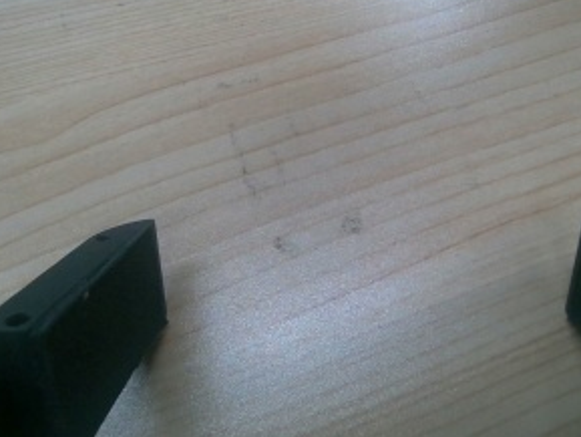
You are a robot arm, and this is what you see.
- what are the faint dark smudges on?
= the wood-grain surface
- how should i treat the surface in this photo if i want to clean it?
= wipe it gently with a soft, slightly damp cloth so you don't scratch it.
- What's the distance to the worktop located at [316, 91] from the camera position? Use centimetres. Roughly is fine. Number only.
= 13
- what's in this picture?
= a close view of a light wood-grain surface with a few faint dark smudges, with black gripper fingers at the left and right edges.
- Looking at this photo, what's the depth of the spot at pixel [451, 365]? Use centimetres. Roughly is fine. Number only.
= 9
